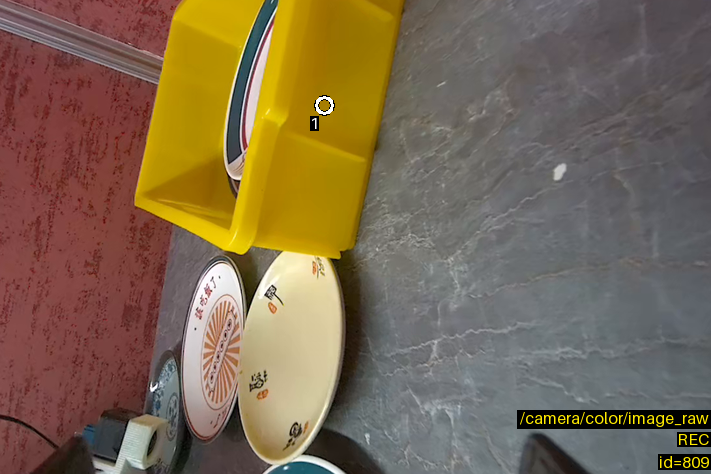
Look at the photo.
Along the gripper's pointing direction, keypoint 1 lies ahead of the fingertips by 9 in.
